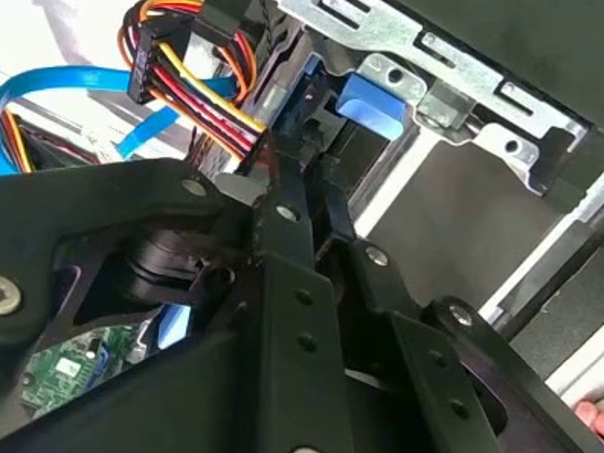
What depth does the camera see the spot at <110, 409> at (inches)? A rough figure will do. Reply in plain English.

The camera depth at the spot at <110, 409> is 3 inches.

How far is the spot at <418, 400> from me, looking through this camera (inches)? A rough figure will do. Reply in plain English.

The z-distance from the camera to the spot at <418, 400> is 3 inches.

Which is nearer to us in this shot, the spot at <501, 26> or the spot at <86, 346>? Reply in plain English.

Of the spot at <501, 26> and the spot at <86, 346>, the camera is closer to the spot at <501, 26>.

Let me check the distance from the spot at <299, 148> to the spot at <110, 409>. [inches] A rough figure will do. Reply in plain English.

Taking depth into account, the spot at <299, 148> and the spot at <110, 409> are 4 inches apart.

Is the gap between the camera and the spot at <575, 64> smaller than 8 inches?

Yep.

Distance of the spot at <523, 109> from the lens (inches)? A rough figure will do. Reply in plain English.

The depth of the spot at <523, 109> is 6 inches.

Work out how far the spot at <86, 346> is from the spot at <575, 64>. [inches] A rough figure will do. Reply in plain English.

The real-world distance between the spot at <86, 346> and the spot at <575, 64> is approximately 13 inches.

